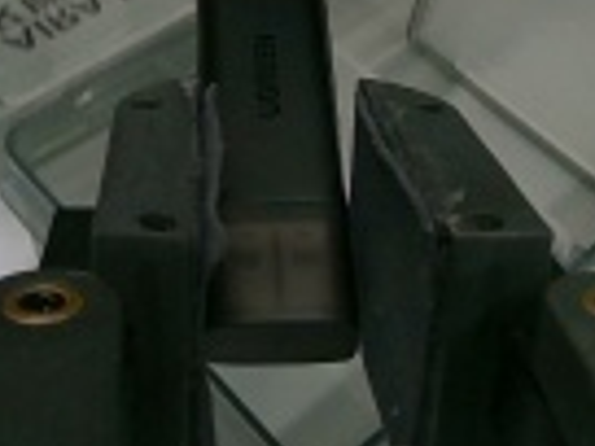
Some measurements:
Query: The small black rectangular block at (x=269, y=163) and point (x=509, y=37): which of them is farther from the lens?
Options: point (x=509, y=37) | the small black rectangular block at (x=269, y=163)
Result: point (x=509, y=37)
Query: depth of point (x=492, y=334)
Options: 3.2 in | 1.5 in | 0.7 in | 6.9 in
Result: 3.2 in
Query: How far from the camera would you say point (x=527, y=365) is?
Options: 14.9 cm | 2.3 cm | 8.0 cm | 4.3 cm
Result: 8.0 cm
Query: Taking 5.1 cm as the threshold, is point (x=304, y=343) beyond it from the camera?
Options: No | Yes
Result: Yes
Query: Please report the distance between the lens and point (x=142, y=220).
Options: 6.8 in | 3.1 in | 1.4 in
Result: 3.1 in
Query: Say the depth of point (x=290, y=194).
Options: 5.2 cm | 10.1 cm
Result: 10.1 cm
